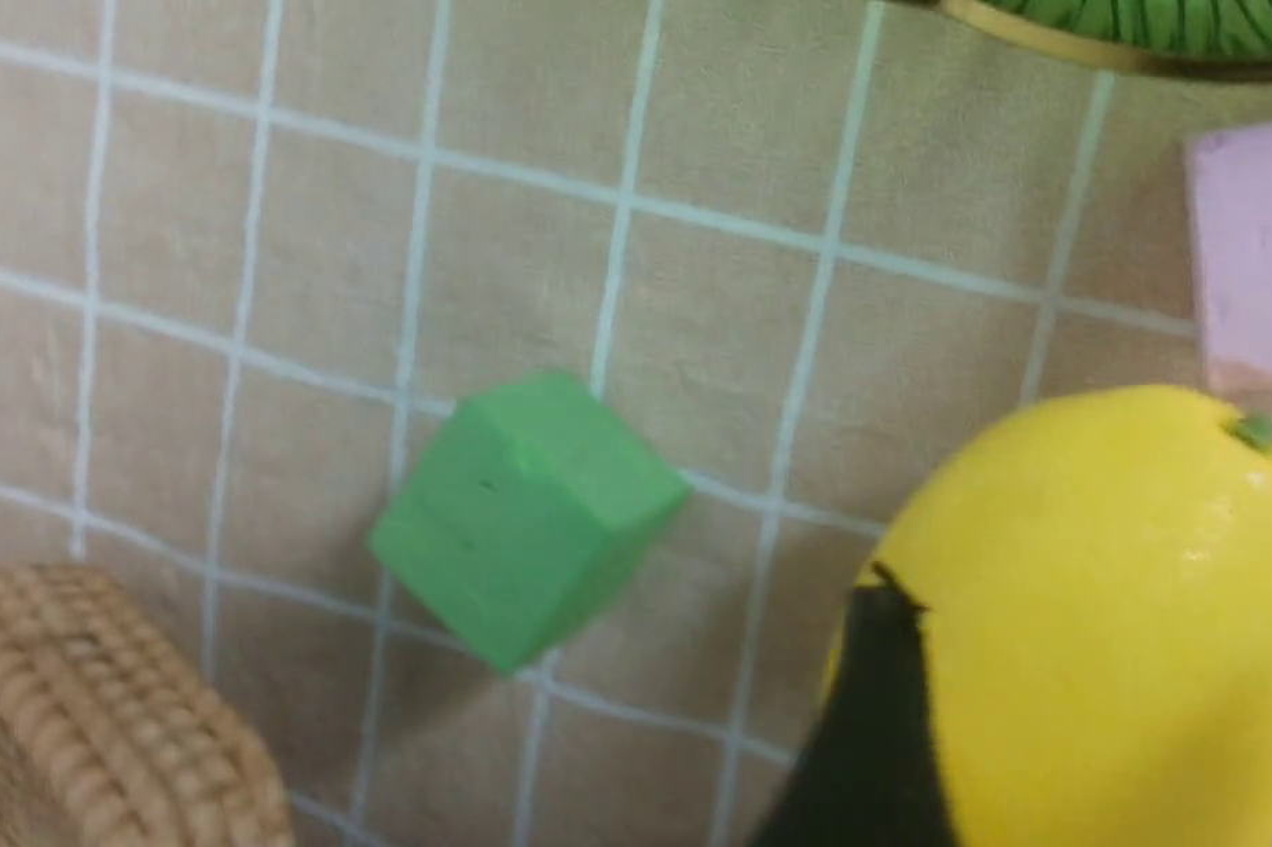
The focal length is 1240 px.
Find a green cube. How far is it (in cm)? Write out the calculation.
Position in the image: (523, 519)
Edge pixels: (430, 613), (617, 415)
Apparent size = √((617 − 430)² + (613 − 415)²) = 272 px
Real size ≈ 4.7 cm
Distance = focal length × real size / apparent size = 1240 × 4.7 / 272 = 21.4 cm
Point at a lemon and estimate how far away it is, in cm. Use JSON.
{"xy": [1143, 600], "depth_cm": 15.3}
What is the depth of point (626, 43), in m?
0.222
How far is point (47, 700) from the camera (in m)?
0.201
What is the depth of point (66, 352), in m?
0.275
